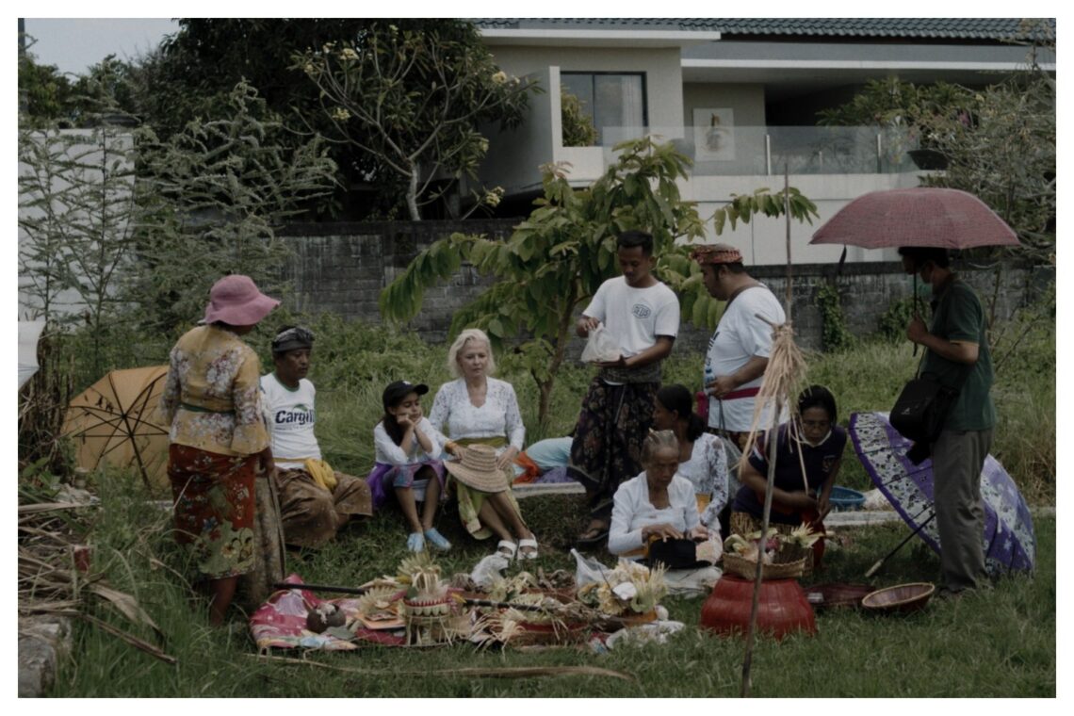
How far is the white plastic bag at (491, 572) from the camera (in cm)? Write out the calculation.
Endpoints: (472, 584), (507, 558)
Real span ≈ 25.3 cm
Apparent span = sqrt((507 - 472)^2 + (584 - 558)^2) = 44 px
Focal length ≈ 1310 px
Distance from the camera = focal length * real span / apparent span = 1310 * 25.3 / 44 = 753.2 cm
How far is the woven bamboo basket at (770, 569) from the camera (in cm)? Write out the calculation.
Endpoints: (722, 566), (804, 571)
Real span ≈ 39.9 cm
Apparent span = sqrt((804 - 722)^2 + (571 - 566)^2) = 82 px
Distance from the camera = focal length * real span / apparent span = 1310 * 39.9 / 82 = 637.4 cm
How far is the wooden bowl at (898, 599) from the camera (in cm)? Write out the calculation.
Endpoints: (860, 601), (934, 593)
Real span ≈ 38.2 cm
Apparent span = sqrt((934 - 860)^2 + (601 - 593)^2) = 74 px
Distance from the camera = focal length * real span / apparent span = 1310 * 38.2 / 74 = 676.2 cm
